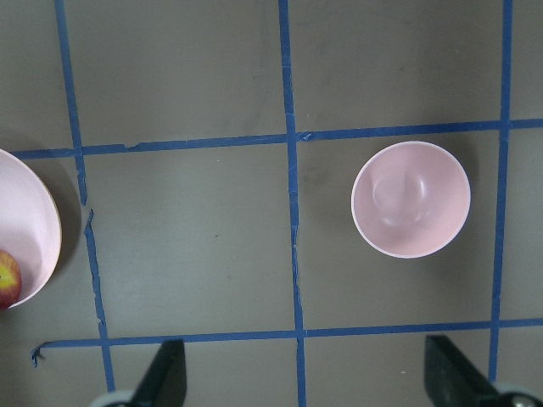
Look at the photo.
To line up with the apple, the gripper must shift left.
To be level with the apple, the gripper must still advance 300 millimetres.
